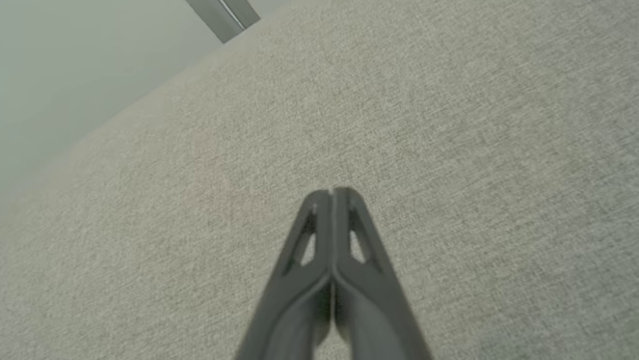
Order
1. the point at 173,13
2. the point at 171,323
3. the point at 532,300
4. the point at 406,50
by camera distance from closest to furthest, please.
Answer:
1. the point at 532,300
2. the point at 171,323
3. the point at 406,50
4. the point at 173,13

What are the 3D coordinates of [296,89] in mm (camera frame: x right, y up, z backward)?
(-14, 55, -288)

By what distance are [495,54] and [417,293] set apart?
118 millimetres

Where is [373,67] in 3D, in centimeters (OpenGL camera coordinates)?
(3.0, 6.2, -26.1)

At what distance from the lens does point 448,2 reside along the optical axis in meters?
0.26

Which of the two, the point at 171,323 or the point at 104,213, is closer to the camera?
the point at 171,323

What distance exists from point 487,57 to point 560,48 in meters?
0.03

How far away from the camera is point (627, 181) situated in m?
0.15

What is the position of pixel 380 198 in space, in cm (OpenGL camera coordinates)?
(2.6, -0.8, -20.3)

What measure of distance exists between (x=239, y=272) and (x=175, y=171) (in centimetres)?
11.0

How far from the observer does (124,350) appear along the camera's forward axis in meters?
0.23

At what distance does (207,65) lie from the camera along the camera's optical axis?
16.26 inches

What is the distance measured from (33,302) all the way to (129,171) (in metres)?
0.10

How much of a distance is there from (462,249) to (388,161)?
56 millimetres

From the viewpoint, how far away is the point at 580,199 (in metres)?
0.16

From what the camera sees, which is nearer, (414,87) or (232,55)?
(414,87)

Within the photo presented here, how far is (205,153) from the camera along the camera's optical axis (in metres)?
0.30

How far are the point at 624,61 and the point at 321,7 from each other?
22.1cm

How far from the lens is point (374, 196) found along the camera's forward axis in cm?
20.5

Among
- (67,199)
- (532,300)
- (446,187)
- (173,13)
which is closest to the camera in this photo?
(532,300)

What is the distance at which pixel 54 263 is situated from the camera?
31.7 centimetres

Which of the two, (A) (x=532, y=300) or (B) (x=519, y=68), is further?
(B) (x=519, y=68)

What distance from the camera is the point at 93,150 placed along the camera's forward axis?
418mm
